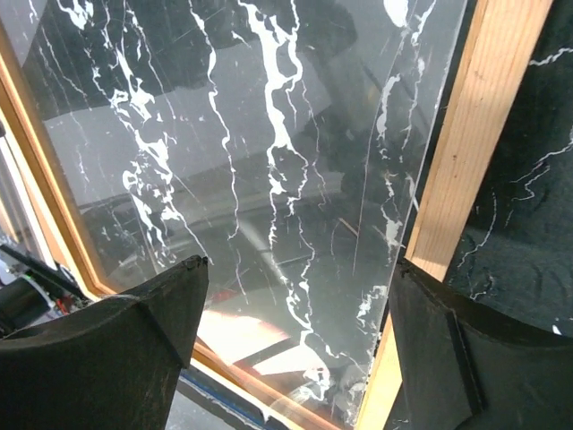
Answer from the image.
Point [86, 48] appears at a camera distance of 23.3 cm.
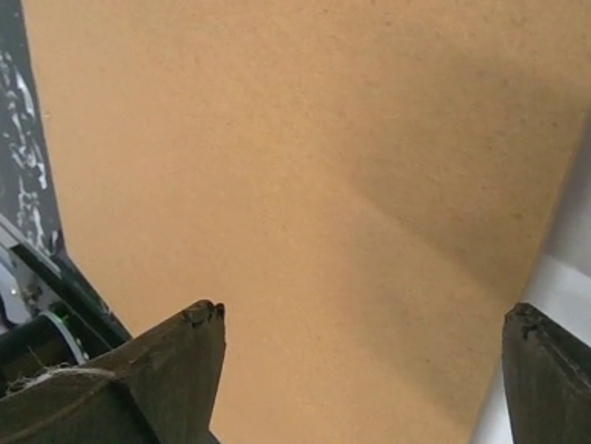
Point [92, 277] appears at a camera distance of 42.9 cm.
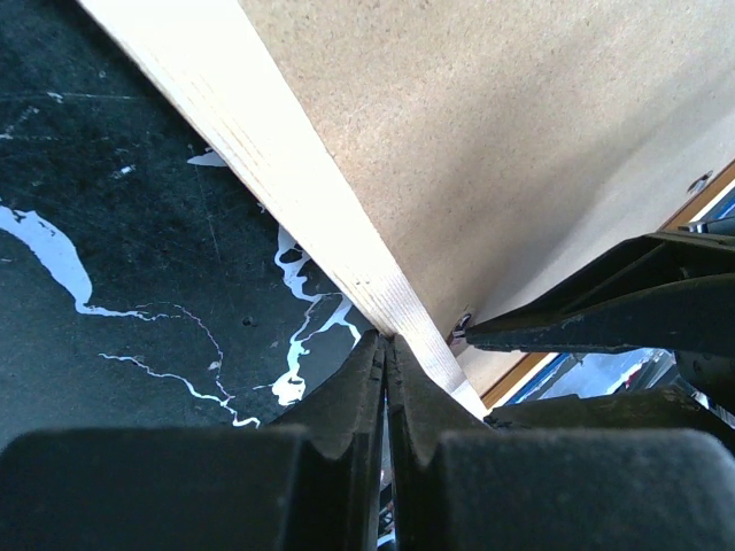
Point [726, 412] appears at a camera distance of 16.4 cm.
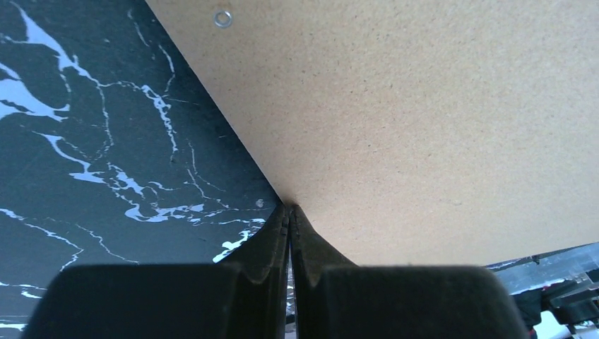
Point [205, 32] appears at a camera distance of 7.2 cm.
